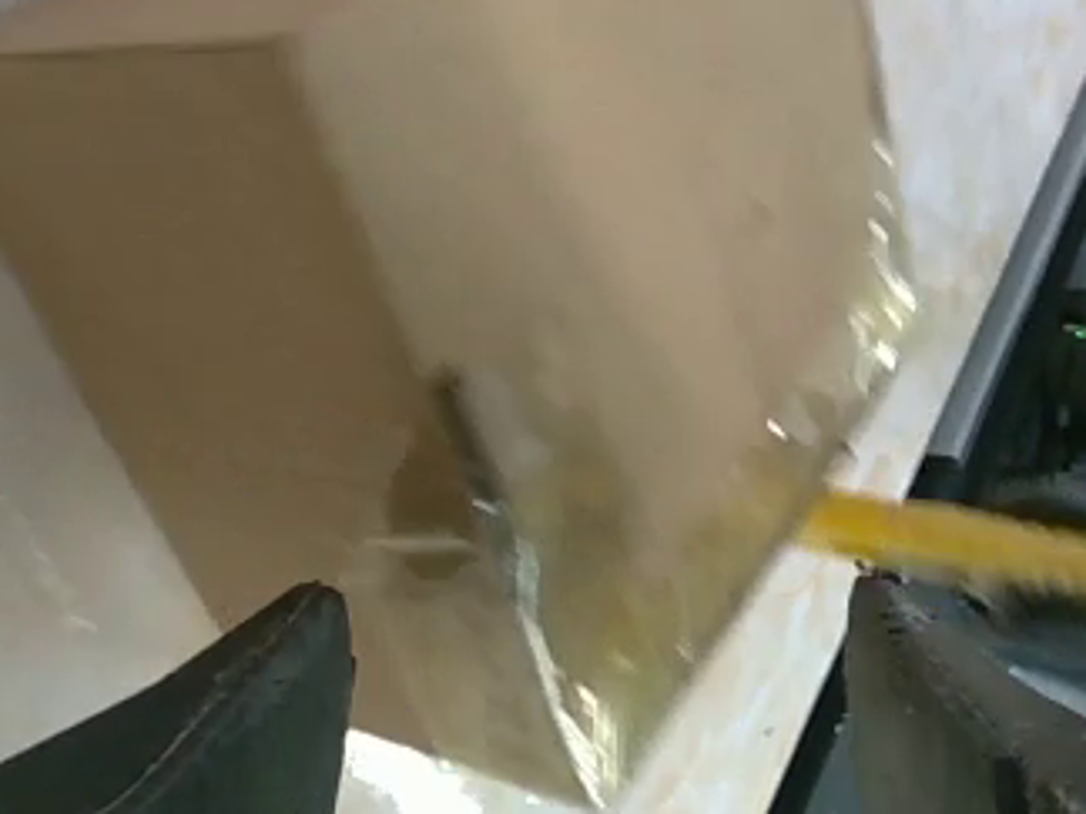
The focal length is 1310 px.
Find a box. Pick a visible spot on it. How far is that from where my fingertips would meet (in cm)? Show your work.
Where the fingertips would meet: pixel (592, 616), depth ≈ 14.9 cm
Box: pixel (480, 112), depth ≈ 12.8 cm
Ahead = object depth − fingertip depth = 12.8 − 14.9 = -2.1 cm
Right of the fingertips ≈ -1.1 cm
Down from the fingertips ≈ -5.2 cm
Straight-line distance = √(ahead² + right² + down²) = √((-2.1)² + (-1.1)² + (-5.2)²) = 5.7 cm
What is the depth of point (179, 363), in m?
0.147
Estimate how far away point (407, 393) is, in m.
0.129
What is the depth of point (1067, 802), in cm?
8.4
